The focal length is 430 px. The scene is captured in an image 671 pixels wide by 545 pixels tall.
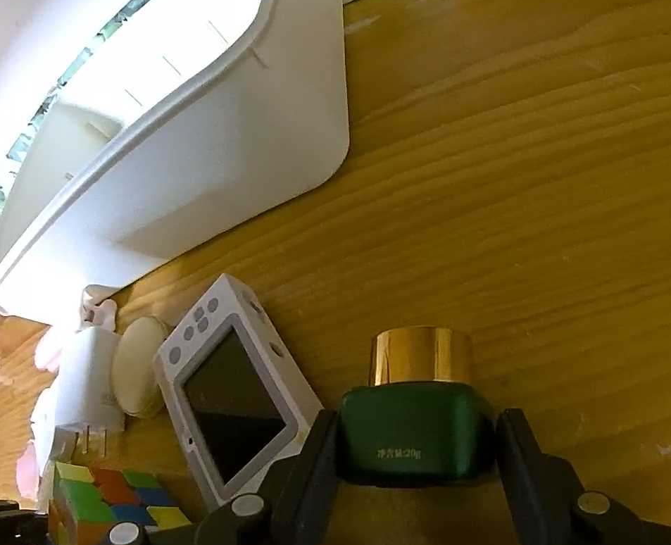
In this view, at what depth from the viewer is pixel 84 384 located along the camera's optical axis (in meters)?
0.21

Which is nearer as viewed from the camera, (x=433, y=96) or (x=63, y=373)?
(x=433, y=96)

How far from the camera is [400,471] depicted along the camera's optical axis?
91 millimetres

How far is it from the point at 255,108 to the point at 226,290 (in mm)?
72

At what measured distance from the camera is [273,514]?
0.238 feet

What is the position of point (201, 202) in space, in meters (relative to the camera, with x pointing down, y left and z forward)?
(-0.033, 0.064, 0.198)

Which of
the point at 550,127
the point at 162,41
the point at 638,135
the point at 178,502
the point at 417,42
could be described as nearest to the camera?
the point at 638,135

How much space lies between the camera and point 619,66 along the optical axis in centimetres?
14.9

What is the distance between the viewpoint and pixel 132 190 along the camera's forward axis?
18.1cm

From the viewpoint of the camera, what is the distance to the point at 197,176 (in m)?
0.18

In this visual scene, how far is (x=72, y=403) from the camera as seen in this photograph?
0.689 ft

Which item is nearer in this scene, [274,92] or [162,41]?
[274,92]

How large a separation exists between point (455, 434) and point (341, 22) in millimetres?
255

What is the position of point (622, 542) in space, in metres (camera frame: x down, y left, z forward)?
(0.044, -0.045, 0.049)

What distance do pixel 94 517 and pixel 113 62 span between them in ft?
1.28

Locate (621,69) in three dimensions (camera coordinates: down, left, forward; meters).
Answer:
(-0.096, -0.122, 0.149)

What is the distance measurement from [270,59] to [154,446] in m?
0.19

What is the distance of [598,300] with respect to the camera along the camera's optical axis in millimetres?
120

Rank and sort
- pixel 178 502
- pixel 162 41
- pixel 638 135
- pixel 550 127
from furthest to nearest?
pixel 162 41
pixel 178 502
pixel 550 127
pixel 638 135

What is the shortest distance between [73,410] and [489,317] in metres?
0.22

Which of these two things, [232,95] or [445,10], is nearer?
[232,95]

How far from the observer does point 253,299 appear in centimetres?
18.1

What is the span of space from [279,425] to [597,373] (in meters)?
0.10
